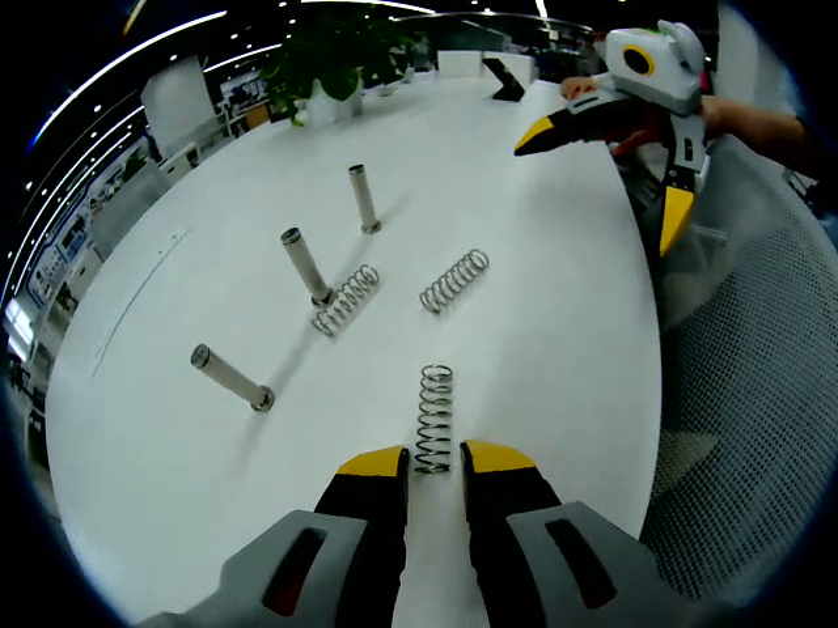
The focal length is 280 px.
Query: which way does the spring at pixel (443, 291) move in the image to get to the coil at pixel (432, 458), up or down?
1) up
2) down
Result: 2
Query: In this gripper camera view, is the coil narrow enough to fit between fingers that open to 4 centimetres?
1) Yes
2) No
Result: 1
